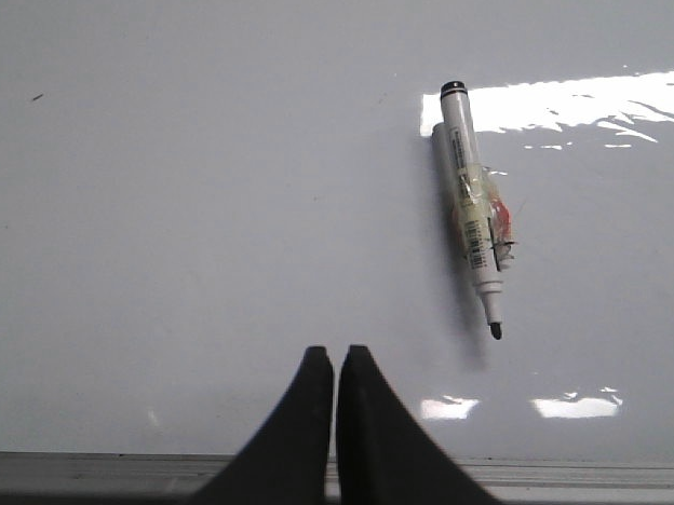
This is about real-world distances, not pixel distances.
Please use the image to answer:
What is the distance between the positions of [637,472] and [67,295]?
29.7 cm

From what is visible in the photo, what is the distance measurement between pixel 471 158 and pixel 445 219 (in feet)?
0.121

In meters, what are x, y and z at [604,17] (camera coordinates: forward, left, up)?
(0.320, -0.161, 0.142)

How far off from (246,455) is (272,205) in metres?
0.231

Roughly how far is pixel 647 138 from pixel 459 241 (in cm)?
12.1

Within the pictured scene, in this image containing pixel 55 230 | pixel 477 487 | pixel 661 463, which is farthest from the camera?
pixel 55 230

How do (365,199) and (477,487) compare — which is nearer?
(477,487)

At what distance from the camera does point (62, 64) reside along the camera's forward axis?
33.4 cm

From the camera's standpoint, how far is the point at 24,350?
282 mm

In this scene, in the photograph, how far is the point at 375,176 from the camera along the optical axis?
0.299m

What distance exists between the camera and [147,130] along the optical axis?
31.6 centimetres

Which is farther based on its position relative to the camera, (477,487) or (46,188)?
(46,188)

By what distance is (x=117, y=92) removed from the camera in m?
0.326

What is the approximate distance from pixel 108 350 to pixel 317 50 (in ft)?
0.689

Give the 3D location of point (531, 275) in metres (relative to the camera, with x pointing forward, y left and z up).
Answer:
(0.278, -0.101, -0.012)

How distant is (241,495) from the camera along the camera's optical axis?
0.211 ft

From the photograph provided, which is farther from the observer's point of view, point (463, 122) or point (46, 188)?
point (46, 188)

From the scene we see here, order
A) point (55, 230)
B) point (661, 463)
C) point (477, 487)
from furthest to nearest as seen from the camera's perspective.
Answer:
point (55, 230) > point (661, 463) > point (477, 487)

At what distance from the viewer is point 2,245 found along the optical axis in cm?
30.0

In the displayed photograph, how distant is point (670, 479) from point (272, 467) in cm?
25.0

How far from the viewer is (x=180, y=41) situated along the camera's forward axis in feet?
1.096

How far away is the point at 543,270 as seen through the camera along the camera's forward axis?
278 mm

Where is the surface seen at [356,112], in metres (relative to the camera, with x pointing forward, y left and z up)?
(0.311, -0.012, 0.083)
